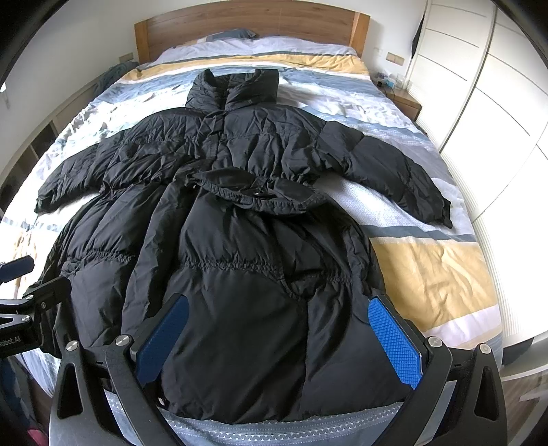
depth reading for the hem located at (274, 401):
6.4 in
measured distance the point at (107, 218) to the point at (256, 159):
10.9 in
